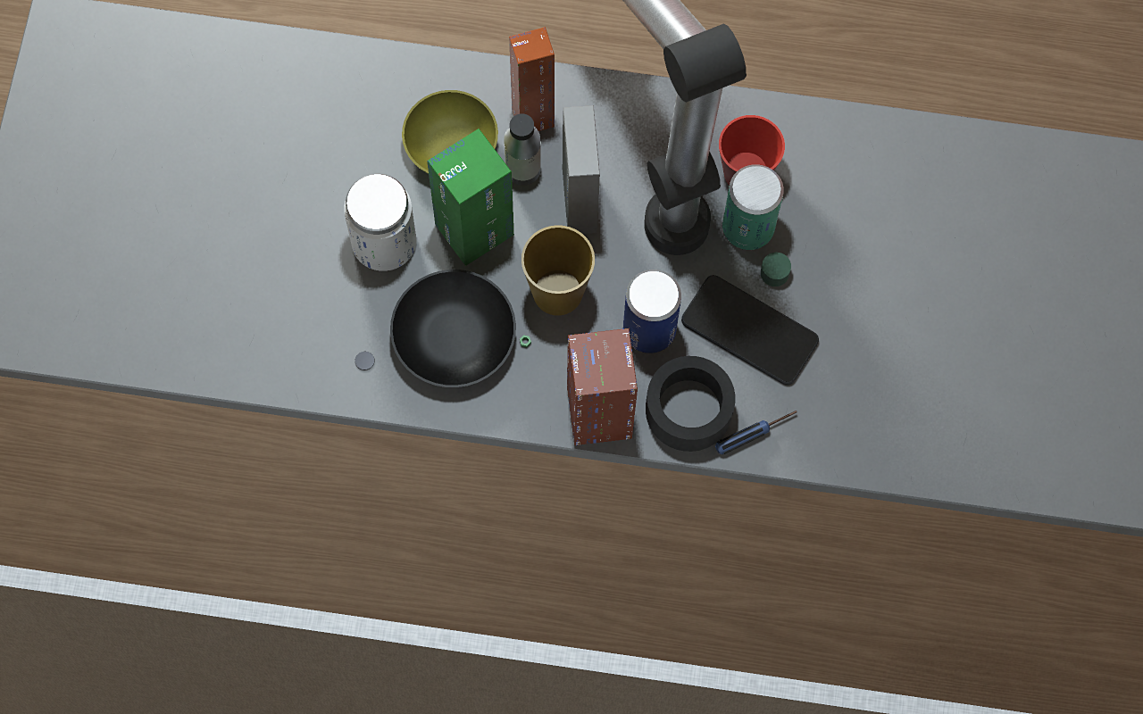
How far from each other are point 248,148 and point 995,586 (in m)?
1.451

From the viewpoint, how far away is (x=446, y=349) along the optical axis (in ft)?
8.980

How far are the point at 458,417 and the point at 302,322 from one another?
231 millimetres

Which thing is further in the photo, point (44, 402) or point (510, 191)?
point (44, 402)

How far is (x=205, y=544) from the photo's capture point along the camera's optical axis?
356.3cm

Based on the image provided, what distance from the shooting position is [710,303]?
2.756m

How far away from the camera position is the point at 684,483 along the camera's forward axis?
3.604 meters

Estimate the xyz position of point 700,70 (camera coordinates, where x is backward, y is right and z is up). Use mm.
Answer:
(-2320, 135, 299)

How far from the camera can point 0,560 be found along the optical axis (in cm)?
355.2

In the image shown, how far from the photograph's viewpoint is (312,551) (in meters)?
3.561

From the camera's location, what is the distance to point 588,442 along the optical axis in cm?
269.6

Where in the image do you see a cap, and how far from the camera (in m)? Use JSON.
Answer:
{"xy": [775, 269], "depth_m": 2.753}

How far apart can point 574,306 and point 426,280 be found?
0.186 meters

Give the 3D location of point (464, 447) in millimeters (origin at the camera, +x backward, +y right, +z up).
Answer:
(-3621, -174, -148)

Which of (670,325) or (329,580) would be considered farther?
(329,580)

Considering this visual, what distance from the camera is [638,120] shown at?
9.339 ft

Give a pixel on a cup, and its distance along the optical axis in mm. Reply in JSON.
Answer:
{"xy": [750, 145], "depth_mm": 2813}

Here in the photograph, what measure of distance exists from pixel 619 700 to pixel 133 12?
1180mm

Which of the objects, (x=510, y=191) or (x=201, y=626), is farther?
(x=510, y=191)
